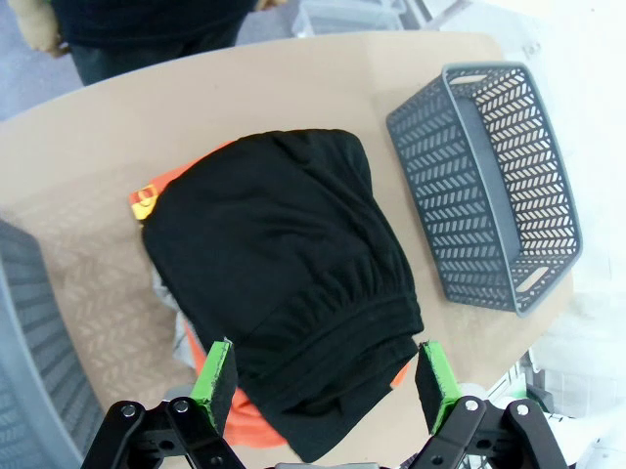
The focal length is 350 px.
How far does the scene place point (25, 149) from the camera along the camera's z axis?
180 mm

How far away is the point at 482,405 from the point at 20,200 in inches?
10.98

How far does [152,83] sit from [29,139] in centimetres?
9.6

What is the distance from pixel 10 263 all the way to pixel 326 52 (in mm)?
282

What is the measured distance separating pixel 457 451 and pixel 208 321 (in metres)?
0.161

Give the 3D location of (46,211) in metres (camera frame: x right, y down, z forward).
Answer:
(-0.182, -0.016, 0.195)

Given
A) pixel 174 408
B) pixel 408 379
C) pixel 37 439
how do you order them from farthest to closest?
pixel 408 379, pixel 37 439, pixel 174 408

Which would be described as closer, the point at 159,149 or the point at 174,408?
the point at 174,408

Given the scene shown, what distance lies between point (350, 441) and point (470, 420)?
0.292 meters

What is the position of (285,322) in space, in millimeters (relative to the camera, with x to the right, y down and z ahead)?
(-16, 53, 208)

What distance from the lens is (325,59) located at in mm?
267

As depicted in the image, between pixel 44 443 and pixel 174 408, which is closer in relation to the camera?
pixel 174 408

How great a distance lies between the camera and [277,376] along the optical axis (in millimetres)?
207

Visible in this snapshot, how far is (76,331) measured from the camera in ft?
0.711

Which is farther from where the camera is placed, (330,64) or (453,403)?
(330,64)

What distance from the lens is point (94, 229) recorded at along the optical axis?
0.213 meters

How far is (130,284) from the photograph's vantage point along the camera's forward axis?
0.230m

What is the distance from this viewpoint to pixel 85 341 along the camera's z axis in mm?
221

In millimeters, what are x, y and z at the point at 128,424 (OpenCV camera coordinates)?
(-51, 52, 79)

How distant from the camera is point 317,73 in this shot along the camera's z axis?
0.266m

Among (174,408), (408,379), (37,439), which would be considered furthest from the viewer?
(408,379)

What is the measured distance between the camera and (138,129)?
21.5 cm

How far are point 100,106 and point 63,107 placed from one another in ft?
0.092
